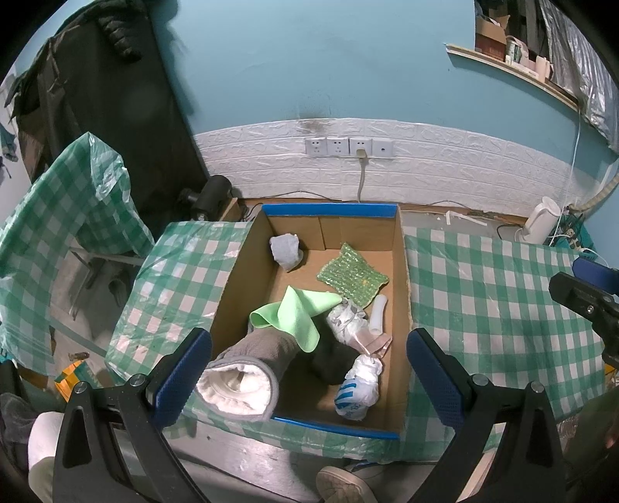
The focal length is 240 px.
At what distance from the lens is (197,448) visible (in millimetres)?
598

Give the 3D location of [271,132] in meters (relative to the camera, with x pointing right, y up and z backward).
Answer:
(-0.145, 0.502, -0.825)

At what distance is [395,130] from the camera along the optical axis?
2.372 ft

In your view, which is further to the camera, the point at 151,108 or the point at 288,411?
the point at 151,108

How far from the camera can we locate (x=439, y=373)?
0.07m

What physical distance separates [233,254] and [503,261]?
573 mm

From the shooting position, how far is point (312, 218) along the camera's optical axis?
0.39 metres

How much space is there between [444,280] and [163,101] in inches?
41.78

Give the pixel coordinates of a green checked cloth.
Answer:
(495,294)

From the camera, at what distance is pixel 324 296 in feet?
1.05

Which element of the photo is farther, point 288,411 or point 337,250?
point 337,250

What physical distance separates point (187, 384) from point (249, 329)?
0.26 meters

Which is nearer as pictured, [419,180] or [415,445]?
[415,445]

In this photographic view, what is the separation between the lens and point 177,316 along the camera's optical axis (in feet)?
1.35

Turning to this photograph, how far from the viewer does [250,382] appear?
0.21 m

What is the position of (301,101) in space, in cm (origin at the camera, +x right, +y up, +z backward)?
(-2.4, 56.2, -70.4)

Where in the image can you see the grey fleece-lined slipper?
(248, 372)

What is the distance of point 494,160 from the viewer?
2.220 ft

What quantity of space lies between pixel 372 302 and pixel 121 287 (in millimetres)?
1179
